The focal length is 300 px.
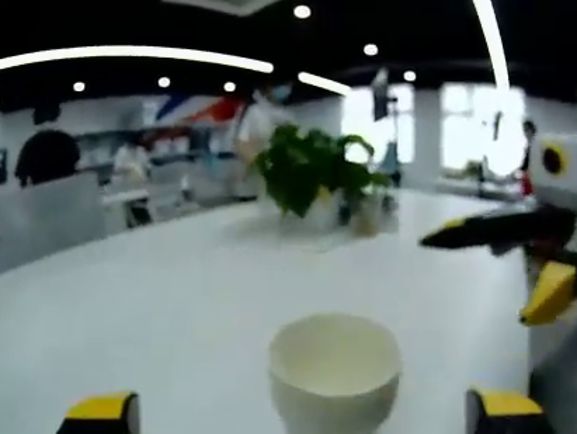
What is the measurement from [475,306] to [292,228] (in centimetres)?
60.0

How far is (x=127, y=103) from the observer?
4.451 m

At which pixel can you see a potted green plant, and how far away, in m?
(309,169), 0.747 m

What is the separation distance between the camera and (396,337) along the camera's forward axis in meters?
0.327

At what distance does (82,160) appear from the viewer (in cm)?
397.3

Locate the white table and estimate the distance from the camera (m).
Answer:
(96,330), 0.354 m

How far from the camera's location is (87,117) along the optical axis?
397.5cm

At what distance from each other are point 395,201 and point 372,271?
0.358 metres

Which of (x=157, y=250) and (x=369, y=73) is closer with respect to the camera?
(x=157, y=250)

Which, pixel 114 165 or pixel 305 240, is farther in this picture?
pixel 114 165

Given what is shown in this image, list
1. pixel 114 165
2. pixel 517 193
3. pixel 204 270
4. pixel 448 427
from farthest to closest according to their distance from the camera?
pixel 114 165
pixel 517 193
pixel 204 270
pixel 448 427

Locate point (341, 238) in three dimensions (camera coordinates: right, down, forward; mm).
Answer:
(140, 54, 774)

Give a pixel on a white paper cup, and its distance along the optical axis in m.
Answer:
[334, 379], 0.138 m

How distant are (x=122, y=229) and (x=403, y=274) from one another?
2.762m

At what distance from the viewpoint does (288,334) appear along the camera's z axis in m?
0.163

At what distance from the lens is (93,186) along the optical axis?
0.945 m

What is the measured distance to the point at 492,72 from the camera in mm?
3862

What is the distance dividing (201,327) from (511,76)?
5768 mm

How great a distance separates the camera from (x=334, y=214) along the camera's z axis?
0.844m

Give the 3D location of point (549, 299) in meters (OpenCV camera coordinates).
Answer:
(0.140, 0.037, 0.110)
